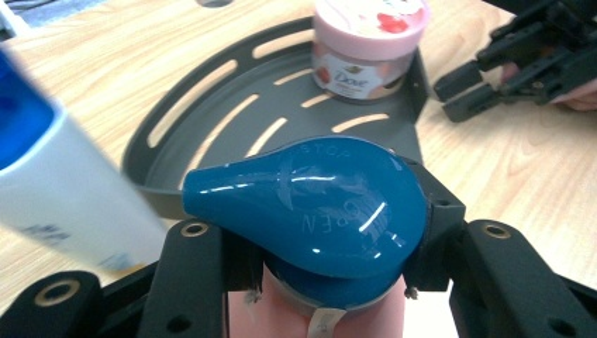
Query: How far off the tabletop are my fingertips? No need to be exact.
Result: 11 centimeters
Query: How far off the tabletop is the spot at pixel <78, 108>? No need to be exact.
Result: 0 centimeters
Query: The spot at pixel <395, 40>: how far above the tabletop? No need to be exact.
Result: 7 centimeters
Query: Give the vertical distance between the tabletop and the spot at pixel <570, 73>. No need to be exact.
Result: 7 centimeters
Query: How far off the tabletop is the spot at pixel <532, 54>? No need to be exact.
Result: 5 centimeters
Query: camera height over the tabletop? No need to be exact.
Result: 21 centimeters
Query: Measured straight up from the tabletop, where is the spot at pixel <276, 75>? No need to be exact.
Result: 0 centimeters
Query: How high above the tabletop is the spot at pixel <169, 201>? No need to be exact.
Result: 3 centimeters
